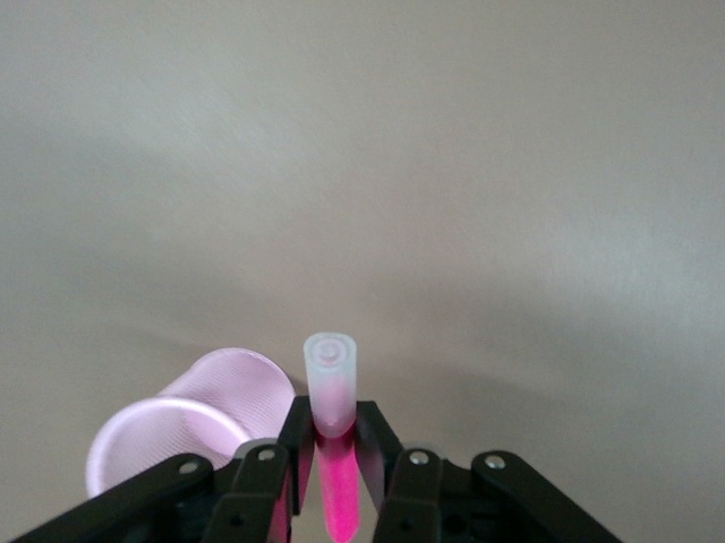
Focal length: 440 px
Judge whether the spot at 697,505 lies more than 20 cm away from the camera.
yes
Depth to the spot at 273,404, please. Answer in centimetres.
approximately 26.7 cm
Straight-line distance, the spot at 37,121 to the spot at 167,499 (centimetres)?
approximately 30.3 cm
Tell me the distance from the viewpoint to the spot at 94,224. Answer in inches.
approximately 11.8 in
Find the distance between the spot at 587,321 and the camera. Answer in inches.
approximately 11.6 in
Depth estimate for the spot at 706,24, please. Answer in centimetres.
approximately 26.9 cm
